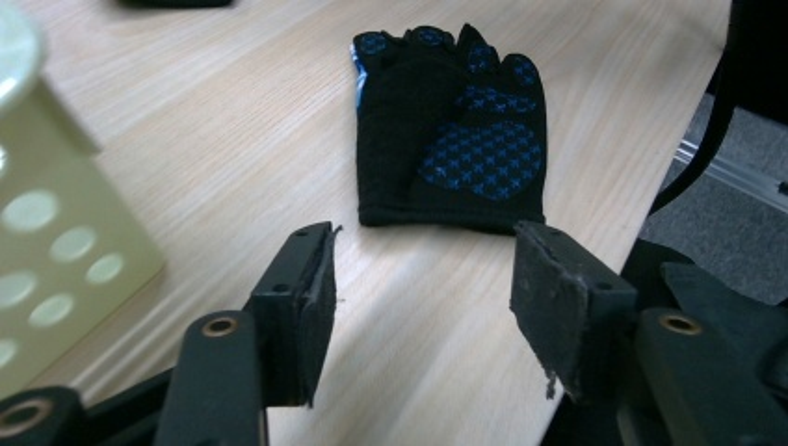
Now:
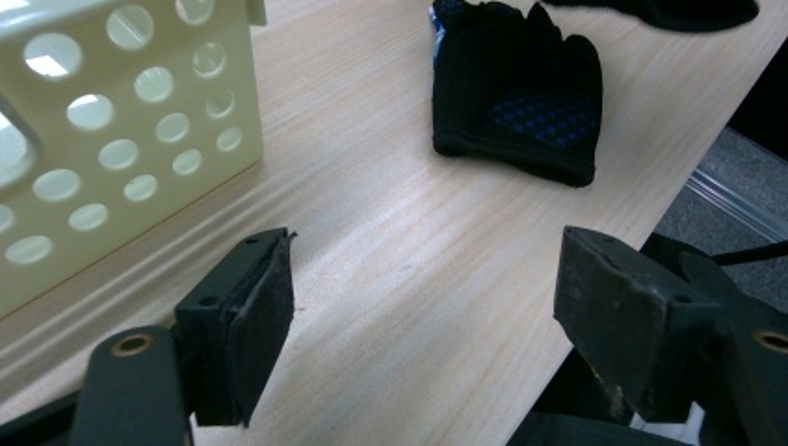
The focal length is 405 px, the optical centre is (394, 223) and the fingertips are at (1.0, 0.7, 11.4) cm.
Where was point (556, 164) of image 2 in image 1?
[499, 223]
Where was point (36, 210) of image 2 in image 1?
out of view
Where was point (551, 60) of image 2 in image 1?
[487, 89]
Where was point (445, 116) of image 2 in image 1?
[368, 185]
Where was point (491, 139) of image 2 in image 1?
[423, 204]
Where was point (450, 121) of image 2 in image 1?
[374, 191]
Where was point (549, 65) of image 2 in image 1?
[485, 96]
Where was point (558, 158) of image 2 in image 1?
[501, 216]
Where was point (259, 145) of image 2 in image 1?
[160, 252]
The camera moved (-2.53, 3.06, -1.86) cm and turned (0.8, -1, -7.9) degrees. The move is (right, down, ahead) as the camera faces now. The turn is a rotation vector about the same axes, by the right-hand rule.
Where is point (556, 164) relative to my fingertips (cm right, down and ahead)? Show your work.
In image 1: (499, 223)
Lens distortion: small
With the camera's turn undone = (499, 223) rotated by (-0.8, 1, 7.9) degrees = (505, 244)
Parallax in y = 244 - 164 = 80 px
Pixels from centre = 244 - 223 = 21 px
Depth = (focal length * move down - pixels from centre * move ahead) / parallax = (405 * 3.06 - 21 * (-1.86)) / 80 = (1239.3 - (-39.06)) / 80 = 1278.36 / 80 = 16.0 cm
Right of the camera = (x - centre x) * depth / focal length = (556 - 394) * 16.0 / 405 = 6.4 cm
Down from the camera = (y - centre y) * depth / focal length = (164 - 223) * 16.0 / 405 = -2.3 cm
Offset = (right, down, depth) - fingertips = (6.4, -2.3, 16.0) - (1.0, 0.7, 11.4) = (5.4, -3.0, 4.6) cm
Would closing now pinch that exact spot? no
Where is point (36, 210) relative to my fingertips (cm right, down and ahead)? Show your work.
In image 1: out of view, so can't triangulate
Depth ~ 9.6 cm
Right of the camera = (x - centre x) * depth / focal length = (36 - 394) * 9.6 / 405 = -8.5 cm
Down from the camera = (y - centre y) * depth / focal length = (210 - 223) * 9.6 / 405 = -0.3 cm
Offset = (right, down, depth) - fingertips = (-8.5, -0.3, 9.6) - (1.0, 0.7, 11.4) = (-9.5, -1.0, -1.8) cm
Would closing now pinch that exact spot? no
